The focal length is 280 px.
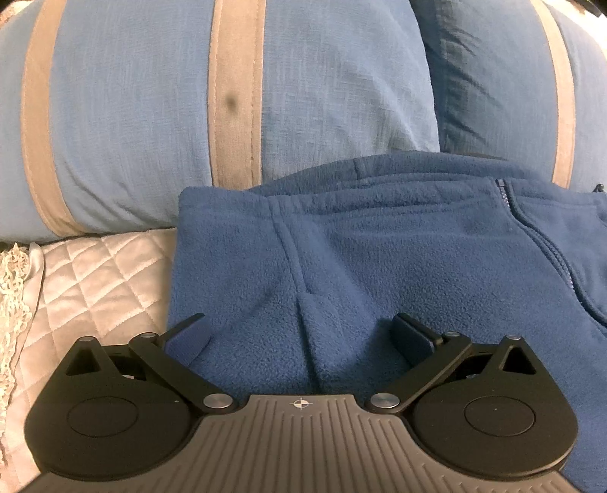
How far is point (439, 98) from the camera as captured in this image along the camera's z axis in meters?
0.23

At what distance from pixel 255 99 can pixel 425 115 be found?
0.15m

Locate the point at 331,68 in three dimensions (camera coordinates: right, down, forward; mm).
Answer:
(24, -148, 187)

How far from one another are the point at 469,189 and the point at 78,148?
0.34 metres

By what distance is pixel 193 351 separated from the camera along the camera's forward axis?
112mm

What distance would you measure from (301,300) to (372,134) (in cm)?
15.6

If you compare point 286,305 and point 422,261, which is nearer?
point 286,305

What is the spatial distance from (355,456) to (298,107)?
0.22m

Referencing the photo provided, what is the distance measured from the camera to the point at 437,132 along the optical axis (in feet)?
0.74

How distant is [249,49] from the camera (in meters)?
0.17

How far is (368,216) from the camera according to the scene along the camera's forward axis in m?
0.19

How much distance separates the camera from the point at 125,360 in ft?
0.25

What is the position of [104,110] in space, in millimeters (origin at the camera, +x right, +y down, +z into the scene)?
(-165, -119, 167)

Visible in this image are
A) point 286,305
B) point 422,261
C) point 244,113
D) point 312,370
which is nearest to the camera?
point 312,370

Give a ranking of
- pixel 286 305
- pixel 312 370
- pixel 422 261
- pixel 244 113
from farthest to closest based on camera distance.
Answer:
pixel 244 113
pixel 422 261
pixel 286 305
pixel 312 370

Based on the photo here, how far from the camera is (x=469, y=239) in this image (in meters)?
0.17

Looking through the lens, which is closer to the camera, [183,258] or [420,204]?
[183,258]

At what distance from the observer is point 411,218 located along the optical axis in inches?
7.38

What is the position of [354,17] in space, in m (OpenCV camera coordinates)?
(0.047, -0.207, 0.176)

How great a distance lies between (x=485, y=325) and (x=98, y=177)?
0.30m

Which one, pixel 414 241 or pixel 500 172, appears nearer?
pixel 414 241

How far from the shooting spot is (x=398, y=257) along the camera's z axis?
0.16 metres

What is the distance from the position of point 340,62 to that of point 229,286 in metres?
0.19
